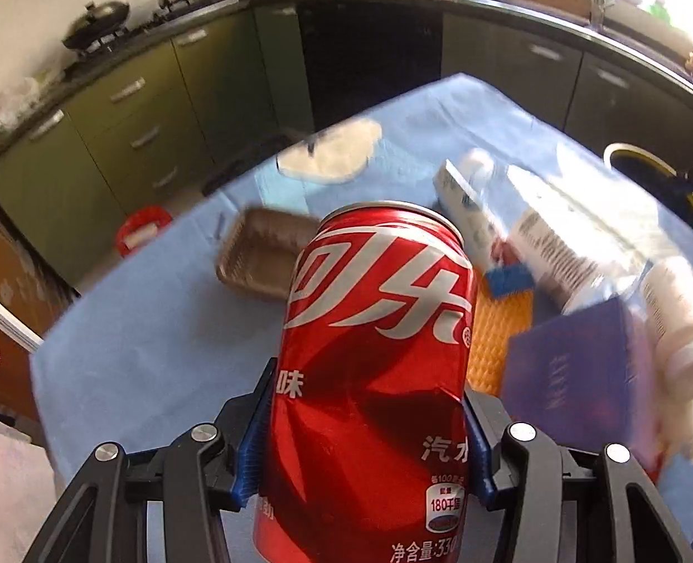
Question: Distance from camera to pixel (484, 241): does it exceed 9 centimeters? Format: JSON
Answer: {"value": true}

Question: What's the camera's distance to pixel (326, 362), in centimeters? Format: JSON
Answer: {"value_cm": 8}

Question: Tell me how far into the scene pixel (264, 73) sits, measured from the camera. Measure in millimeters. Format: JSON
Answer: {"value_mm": 1364}

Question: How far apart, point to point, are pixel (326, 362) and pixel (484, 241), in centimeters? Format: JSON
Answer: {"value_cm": 18}

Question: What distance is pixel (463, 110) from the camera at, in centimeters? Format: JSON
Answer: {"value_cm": 38}

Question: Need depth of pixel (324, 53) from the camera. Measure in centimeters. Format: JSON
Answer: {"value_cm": 109}

